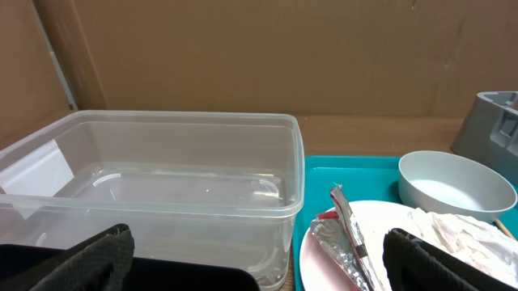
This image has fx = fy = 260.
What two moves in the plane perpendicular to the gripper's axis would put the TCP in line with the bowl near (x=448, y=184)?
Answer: 10.1 in to the right, 5.1 in down.
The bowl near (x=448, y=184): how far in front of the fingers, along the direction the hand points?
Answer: 8.9 in.
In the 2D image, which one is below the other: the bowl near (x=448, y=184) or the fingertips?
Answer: The fingertips.
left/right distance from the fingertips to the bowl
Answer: 10.1 in to the right.
